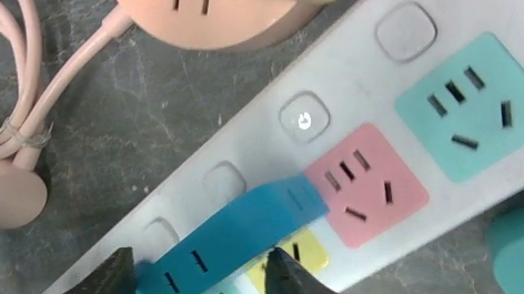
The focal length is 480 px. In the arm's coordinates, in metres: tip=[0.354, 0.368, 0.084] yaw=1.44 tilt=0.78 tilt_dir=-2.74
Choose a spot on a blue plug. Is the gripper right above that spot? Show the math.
Blue plug: at (282, 204)
Going straight down, the gripper lands at: (201, 257)
Offset right in the picture ~ 0.024 m
Offset up in the picture ~ 0.017 m
Picture right, in the arm's axes = (cos(yaw), sin(yaw)) = (cos(1.44), sin(1.44)) = (0.130, 0.991)
Picture up, in the arm's axes = (-sin(yaw), cos(yaw)) = (-0.991, 0.130)
Move = offset right * picture right + offset up * picture up = 0.024 * (0.130, 0.991) + 0.017 * (-0.991, 0.130) = (-0.014, 0.026) m
New position = tip + move = (0.354, 0.368) + (-0.014, 0.026) = (0.340, 0.394) m
Distance to move = sqrt((-0.014)**2 + 0.026**2) = 0.030 m
Lined up (within 0.02 m)? 0.030 >= 0.02, so no
